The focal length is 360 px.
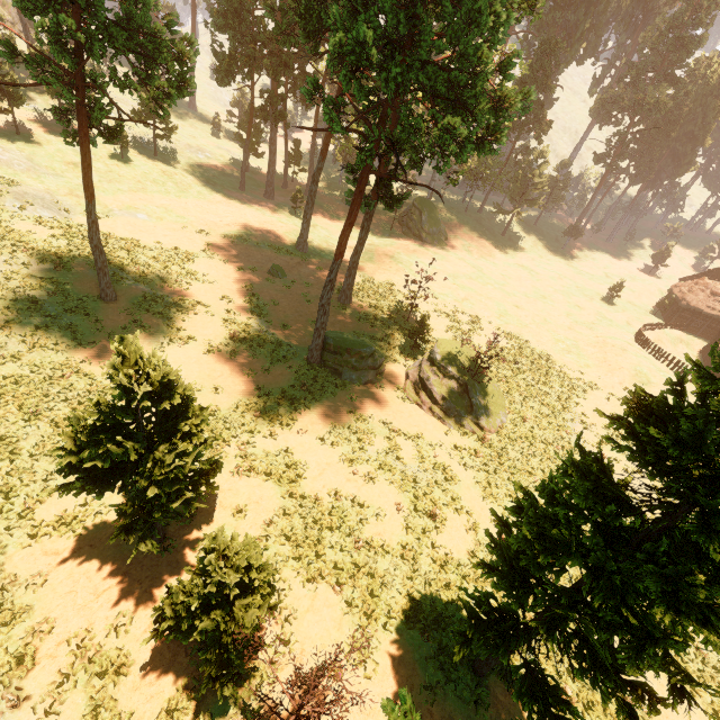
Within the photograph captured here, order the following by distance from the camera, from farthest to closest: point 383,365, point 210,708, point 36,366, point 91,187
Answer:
point 383,365 → point 91,187 → point 36,366 → point 210,708

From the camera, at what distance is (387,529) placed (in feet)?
54.7

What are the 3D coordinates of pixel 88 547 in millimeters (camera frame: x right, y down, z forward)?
(-10011, 6902, 13266)

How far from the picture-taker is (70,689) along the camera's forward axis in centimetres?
1004

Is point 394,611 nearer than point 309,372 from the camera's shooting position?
Yes

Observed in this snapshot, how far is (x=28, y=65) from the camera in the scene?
1438 cm

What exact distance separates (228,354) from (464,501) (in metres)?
16.9

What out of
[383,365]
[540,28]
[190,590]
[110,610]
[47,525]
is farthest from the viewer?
[540,28]

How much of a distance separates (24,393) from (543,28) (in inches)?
3430

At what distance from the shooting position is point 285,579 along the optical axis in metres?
13.3

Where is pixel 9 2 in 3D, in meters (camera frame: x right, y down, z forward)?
(-50.86, -51.84, 52.25)

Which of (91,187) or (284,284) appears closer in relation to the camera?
(91,187)

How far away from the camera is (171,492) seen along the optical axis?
10625 mm

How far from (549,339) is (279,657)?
37077 millimetres

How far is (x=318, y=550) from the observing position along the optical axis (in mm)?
14766

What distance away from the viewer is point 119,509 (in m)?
10.8

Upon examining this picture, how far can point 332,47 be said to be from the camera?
12.7 meters

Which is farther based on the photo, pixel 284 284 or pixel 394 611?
pixel 284 284

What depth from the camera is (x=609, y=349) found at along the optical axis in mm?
37625

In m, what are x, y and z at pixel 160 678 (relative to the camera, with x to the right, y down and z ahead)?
(-5.89, 9.41, 10.62)

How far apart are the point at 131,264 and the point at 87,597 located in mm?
22417

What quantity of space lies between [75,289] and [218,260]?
11.6 metres

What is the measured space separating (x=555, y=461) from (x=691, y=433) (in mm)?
20531
